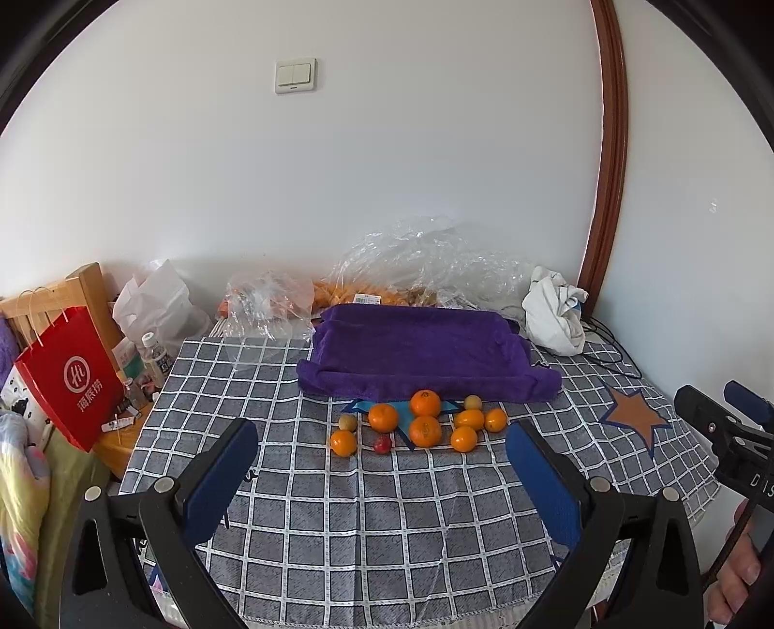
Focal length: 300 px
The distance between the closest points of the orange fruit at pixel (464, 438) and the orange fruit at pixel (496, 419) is 3.1 centimetres.
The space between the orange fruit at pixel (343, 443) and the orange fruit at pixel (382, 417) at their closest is 3.4 centimetres.
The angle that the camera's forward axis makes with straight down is 59°.
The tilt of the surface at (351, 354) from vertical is 64°.
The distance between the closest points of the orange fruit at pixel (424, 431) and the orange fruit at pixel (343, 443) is 6.7 centimetres.
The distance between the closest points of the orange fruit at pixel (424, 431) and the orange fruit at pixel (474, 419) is 3.2 centimetres.
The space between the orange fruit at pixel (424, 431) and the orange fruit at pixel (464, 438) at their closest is 1.2 centimetres.
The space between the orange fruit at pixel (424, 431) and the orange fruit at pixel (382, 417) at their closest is 1.9 centimetres.
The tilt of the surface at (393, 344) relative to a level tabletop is 2°.
